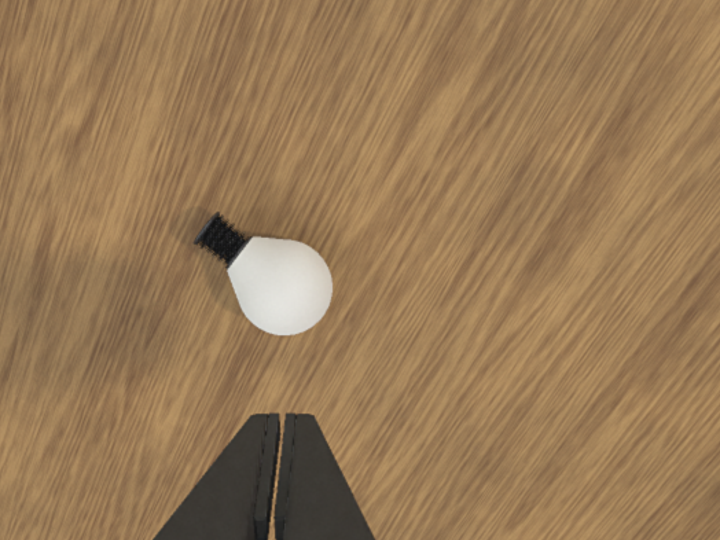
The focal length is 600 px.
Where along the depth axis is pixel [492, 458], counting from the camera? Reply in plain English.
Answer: From the viewpoint of this photo, pixel [492, 458] is 0.283 meters away.
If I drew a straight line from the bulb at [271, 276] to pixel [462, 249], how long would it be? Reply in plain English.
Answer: Measured in 3D, the distance from the bulb at [271, 276] to pixel [462, 249] is 0.082 meters.
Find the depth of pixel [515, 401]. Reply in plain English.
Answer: The depth of pixel [515, 401] is 0.274 meters.
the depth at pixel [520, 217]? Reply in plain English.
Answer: The distance between the lens and pixel [520, 217] is 0.248 meters.
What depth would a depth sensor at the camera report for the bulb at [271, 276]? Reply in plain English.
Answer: In camera coordinates, the bulb at [271, 276] has a depth of 0.223 meters.
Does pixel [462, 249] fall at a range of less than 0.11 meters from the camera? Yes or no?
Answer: no
